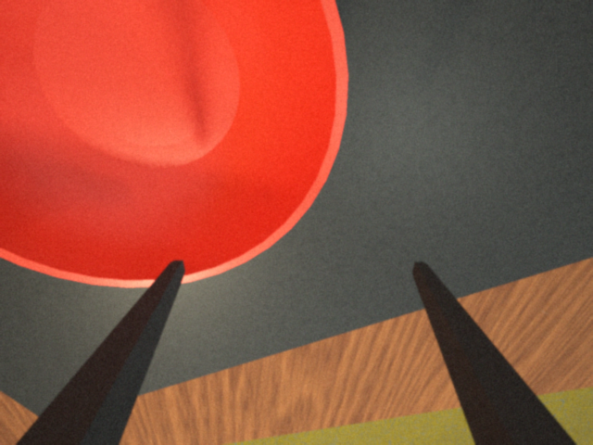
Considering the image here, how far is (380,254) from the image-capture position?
17.9 centimetres

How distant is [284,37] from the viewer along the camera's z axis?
0.098 metres

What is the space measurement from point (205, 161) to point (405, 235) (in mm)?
106

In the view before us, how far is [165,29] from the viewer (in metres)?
0.103

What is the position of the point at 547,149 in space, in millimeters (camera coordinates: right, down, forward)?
(118, -34, 161)

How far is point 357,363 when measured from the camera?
23.6 cm

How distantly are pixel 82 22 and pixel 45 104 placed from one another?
2.8cm

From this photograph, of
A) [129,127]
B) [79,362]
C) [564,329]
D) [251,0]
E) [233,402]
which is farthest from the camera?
[564,329]

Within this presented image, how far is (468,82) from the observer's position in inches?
5.32

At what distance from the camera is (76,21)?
98mm

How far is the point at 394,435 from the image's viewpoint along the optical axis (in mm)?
2091

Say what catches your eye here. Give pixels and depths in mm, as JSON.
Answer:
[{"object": "bowl", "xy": [162, 131], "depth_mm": 120}]

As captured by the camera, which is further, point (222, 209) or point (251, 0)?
point (222, 209)

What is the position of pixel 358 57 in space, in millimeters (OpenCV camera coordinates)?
(22, -59, 122)

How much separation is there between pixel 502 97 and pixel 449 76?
28 mm

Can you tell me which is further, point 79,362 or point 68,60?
point 79,362

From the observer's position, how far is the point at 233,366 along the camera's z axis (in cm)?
21.0

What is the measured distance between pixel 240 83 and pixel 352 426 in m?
2.189
